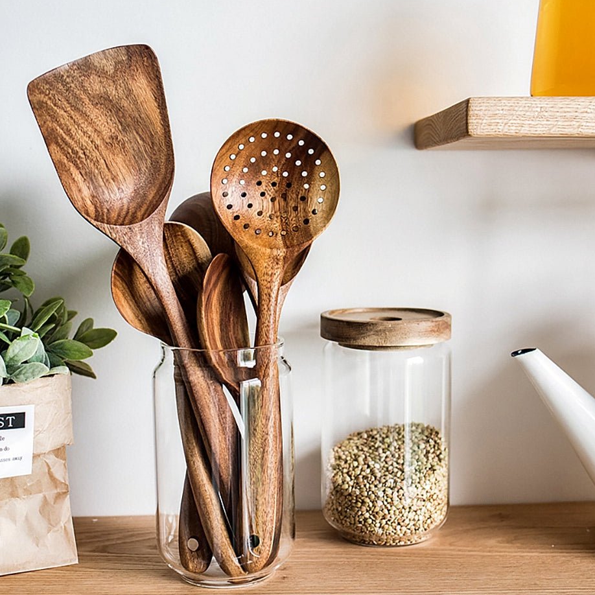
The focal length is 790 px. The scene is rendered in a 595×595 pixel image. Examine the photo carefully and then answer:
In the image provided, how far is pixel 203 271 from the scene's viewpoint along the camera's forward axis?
0.73 meters

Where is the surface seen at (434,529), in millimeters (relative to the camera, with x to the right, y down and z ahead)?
(140, 237, 804)

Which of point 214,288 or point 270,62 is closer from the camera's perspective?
point 214,288

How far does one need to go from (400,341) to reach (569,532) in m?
0.29

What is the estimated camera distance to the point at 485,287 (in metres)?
0.90

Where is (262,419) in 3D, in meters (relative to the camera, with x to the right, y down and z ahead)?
(-0.03, 0.11, 0.70)

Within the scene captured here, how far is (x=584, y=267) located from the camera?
91cm

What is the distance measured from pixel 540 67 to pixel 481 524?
482 millimetres

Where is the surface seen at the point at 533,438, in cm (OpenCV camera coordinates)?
(28, 16, 92)

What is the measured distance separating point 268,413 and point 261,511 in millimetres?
89

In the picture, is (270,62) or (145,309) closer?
(145,309)

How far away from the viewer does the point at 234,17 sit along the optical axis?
0.85 m

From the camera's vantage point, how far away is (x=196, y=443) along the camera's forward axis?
2.29ft

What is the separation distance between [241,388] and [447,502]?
27cm

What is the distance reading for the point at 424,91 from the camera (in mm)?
869

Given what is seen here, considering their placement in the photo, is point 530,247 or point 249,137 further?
point 530,247

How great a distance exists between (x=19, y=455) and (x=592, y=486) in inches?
25.2

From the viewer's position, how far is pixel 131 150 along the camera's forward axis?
70 cm

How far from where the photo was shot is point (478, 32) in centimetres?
87

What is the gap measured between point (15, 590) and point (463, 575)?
41cm

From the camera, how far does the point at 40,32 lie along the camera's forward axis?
835mm
